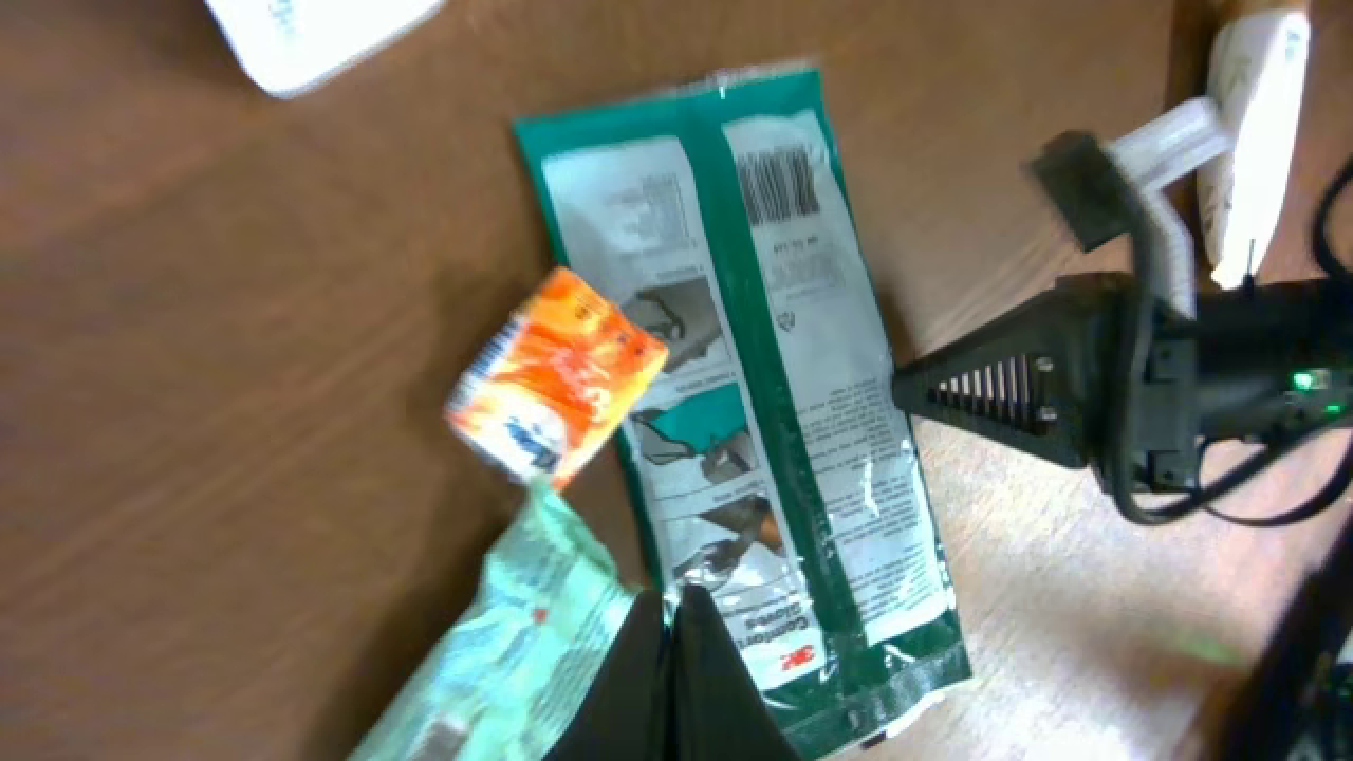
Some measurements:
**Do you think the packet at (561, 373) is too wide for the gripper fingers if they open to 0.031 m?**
yes

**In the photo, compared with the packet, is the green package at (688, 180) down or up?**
up

